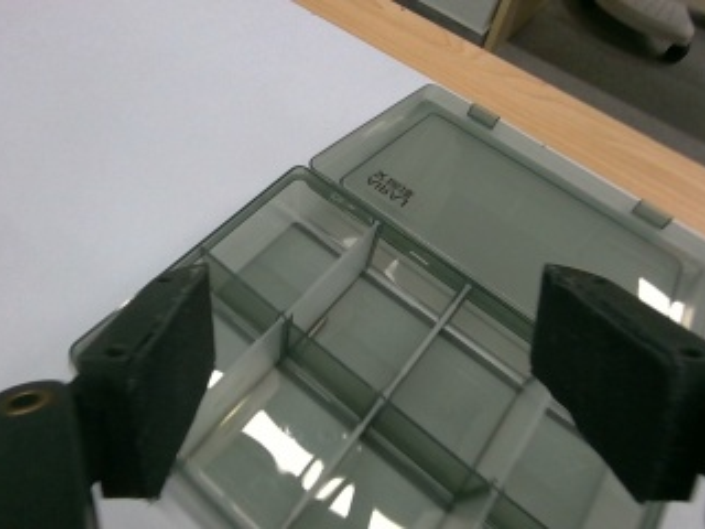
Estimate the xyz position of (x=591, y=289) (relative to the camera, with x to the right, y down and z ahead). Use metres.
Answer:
(0.044, 0.005, 0.089)

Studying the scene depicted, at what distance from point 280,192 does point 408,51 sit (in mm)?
233

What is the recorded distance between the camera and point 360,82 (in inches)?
13.13

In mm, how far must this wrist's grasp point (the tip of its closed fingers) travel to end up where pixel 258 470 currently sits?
116

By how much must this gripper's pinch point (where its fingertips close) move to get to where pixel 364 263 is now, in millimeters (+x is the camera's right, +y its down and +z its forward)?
(2, -9, 127)

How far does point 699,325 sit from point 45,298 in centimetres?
31.9

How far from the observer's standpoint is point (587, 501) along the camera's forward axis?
205mm

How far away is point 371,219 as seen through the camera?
0.23 metres

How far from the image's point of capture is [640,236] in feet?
0.93

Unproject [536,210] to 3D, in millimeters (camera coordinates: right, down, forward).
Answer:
(108, -32, 285)

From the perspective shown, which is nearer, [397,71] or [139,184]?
[139,184]

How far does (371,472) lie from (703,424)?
14.8 centimetres

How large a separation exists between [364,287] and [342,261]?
0.04 m

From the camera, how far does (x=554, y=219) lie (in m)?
0.28

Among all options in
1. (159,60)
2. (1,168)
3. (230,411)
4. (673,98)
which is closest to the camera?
(230,411)

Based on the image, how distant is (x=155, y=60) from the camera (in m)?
0.32

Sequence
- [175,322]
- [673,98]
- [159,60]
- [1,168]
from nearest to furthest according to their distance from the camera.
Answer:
1. [175,322]
2. [1,168]
3. [159,60]
4. [673,98]

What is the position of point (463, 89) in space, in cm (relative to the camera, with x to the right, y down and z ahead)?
(8.7, -13.8, 37.9)

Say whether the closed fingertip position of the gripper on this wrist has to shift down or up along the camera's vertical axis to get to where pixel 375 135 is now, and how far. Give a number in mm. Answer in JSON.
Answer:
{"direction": "up", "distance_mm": 85}

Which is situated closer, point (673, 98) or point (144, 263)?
point (144, 263)

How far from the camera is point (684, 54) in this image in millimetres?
1589

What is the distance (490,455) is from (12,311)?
0.737 ft

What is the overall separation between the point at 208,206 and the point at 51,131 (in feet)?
0.35

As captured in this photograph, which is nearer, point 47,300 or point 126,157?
point 47,300

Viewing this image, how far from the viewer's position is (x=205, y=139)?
0.932ft

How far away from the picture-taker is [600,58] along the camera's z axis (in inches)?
62.22

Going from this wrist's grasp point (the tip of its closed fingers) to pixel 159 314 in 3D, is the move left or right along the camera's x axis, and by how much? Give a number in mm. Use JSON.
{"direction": "left", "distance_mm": 35}
